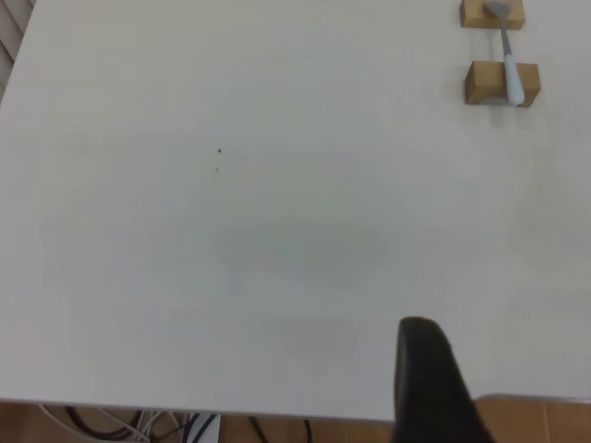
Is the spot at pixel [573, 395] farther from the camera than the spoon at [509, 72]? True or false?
False
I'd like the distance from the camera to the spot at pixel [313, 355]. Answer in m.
0.472 metres
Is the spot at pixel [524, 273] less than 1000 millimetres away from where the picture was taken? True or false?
True
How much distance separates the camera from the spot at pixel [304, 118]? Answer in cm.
57.5 centimetres
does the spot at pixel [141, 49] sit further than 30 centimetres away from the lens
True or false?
True
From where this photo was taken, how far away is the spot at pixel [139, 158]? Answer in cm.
55.5 centimetres
